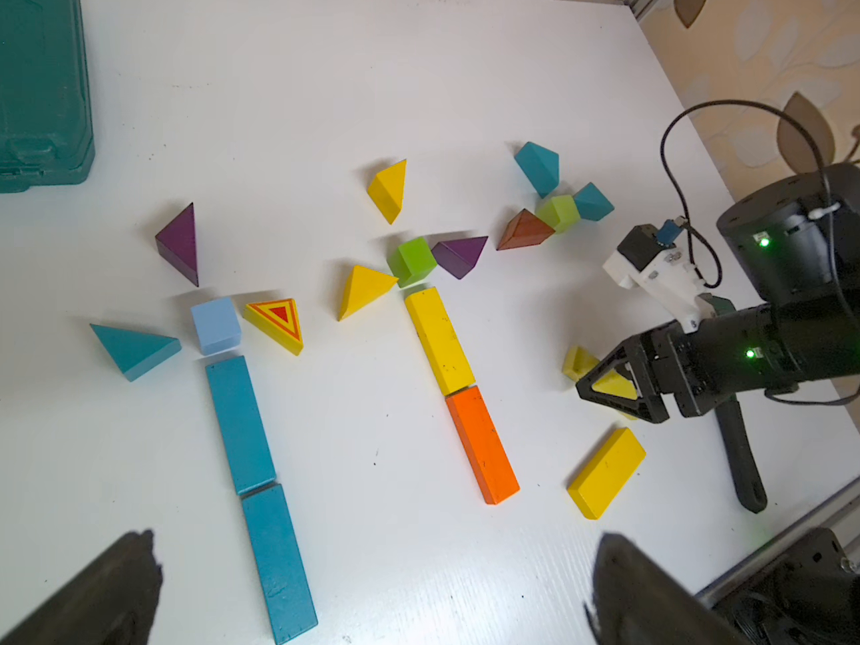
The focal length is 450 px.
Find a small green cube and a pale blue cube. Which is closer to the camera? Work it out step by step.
Small green cube: pixel (558, 212), depth: about 48.1 cm
Pale blue cube: pixel (216, 325), depth: about 32.7 cm
Comparison: 32.7 < 48.1
Answer: pale blue cube
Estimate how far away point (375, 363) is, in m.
0.387
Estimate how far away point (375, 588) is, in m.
0.330
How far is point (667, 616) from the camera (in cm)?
7.1
